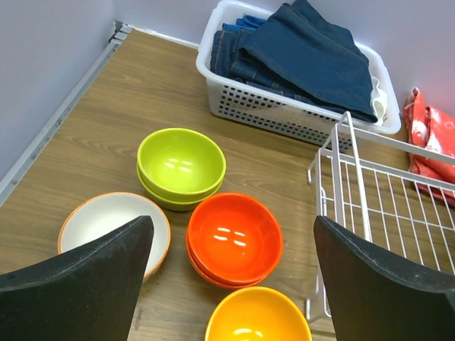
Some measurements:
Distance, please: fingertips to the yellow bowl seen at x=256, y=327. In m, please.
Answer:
0.226
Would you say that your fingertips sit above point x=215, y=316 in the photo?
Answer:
yes
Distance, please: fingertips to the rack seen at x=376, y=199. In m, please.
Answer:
0.444
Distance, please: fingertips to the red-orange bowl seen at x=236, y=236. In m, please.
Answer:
0.222
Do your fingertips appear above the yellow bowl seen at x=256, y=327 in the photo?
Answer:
yes
